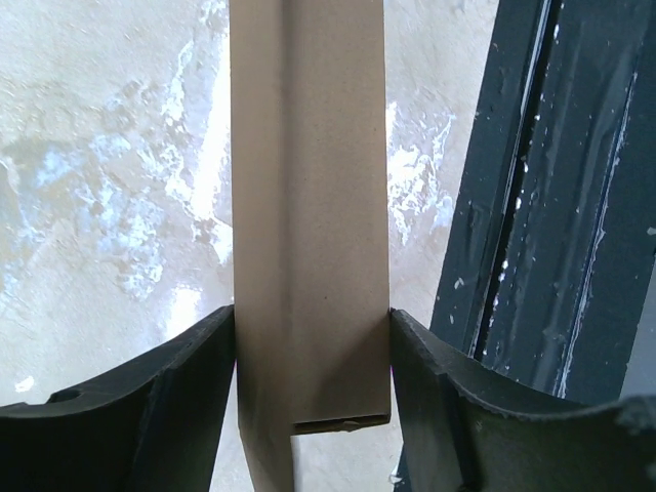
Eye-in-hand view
Distance from the fingertips to the cardboard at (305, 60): 8.7 centimetres.
